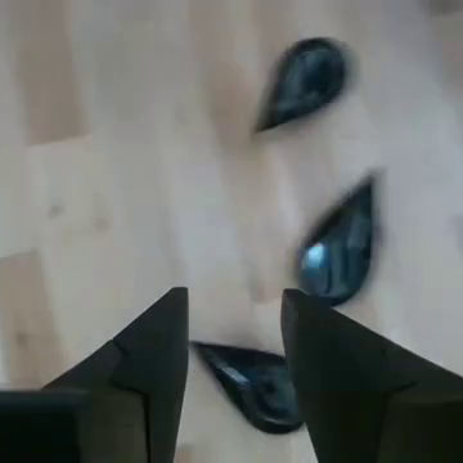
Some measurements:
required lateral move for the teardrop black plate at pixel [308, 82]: right
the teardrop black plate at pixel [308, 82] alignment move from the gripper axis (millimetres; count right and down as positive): [68, -54]
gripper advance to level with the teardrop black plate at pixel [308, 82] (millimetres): 211
